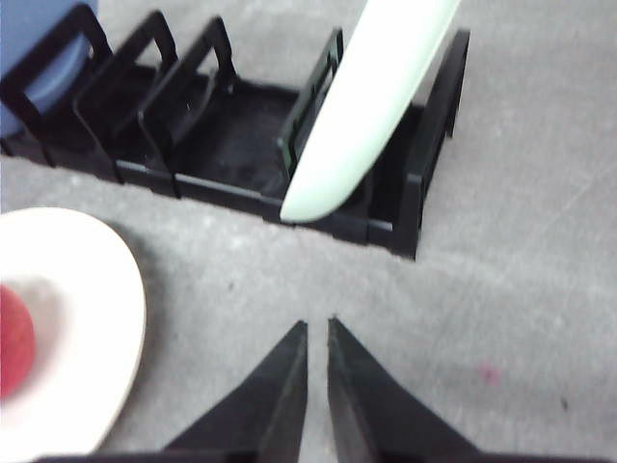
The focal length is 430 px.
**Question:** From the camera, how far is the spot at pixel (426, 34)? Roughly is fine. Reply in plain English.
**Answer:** Roughly 0.15 metres.

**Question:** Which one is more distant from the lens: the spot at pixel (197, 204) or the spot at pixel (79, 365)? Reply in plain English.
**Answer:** The spot at pixel (197, 204), it's more distant.

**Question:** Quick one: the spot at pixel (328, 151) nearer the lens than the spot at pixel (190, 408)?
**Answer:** Yes

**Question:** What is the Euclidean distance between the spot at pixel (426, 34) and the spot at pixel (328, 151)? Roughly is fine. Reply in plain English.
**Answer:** Around 0.05 metres.

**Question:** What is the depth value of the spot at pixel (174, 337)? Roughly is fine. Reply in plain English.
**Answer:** Somewhere near 0.26 metres.

